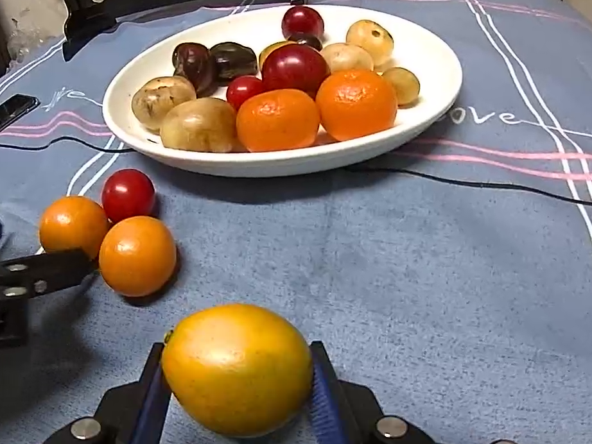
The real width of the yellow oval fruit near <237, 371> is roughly 3.9 centimetres.
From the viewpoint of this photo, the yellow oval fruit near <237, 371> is 9.4 centimetres away.
